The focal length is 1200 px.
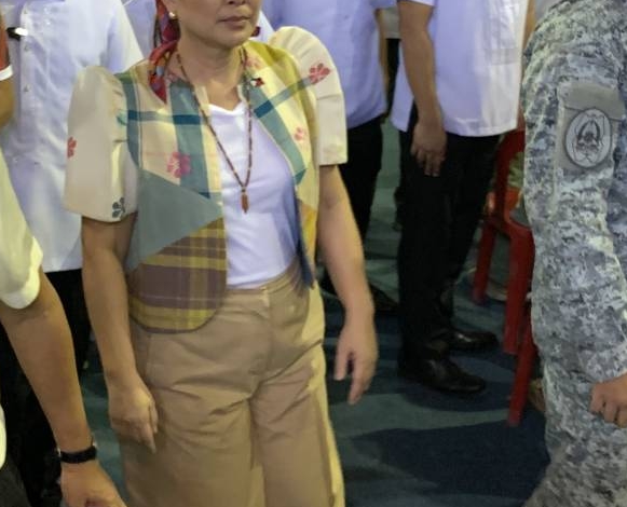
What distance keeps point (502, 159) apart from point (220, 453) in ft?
7.41

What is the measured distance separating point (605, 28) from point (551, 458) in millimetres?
837

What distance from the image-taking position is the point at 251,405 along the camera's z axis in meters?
2.27

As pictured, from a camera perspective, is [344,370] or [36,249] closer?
[36,249]

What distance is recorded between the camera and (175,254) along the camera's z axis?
7.01 ft

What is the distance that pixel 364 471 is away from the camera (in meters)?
3.39

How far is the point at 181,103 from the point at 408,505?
1.52 meters

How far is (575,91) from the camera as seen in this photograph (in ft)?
6.98

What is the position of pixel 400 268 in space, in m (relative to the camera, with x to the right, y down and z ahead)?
(0.28, 0.05, 3.86)

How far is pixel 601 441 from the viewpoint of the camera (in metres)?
2.31

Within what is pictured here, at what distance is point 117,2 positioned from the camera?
109 inches

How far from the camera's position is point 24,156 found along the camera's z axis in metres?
2.71

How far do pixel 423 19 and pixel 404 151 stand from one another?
0.52m

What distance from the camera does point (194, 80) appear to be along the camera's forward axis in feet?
7.13

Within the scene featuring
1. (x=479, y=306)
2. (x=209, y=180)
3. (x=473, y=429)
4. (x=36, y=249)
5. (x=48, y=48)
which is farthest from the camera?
(x=479, y=306)

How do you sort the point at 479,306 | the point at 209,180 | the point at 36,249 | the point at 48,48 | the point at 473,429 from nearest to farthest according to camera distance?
the point at 36,249 < the point at 209,180 < the point at 48,48 < the point at 473,429 < the point at 479,306

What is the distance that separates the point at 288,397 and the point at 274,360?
0.29ft

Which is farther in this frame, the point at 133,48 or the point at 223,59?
the point at 133,48

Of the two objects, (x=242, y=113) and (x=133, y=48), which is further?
(x=133, y=48)

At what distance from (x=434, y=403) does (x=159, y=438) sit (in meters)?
1.68

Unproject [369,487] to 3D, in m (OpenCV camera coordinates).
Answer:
(0.15, 0.64, 3.32)

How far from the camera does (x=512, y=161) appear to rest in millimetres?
4231

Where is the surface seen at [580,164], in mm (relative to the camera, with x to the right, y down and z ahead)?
(460, -155, 2136)
